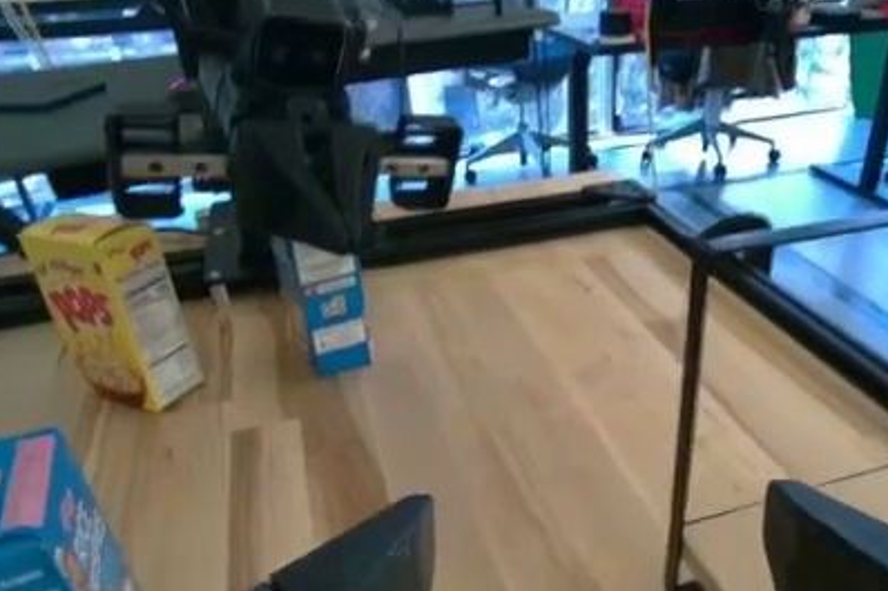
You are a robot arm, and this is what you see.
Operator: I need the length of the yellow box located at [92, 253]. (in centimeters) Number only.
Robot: 13.2
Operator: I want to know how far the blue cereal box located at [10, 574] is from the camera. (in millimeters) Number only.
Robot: 224
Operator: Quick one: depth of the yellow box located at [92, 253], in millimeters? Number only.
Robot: 431
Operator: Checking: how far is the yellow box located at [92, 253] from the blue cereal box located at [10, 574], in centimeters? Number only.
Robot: 27.0
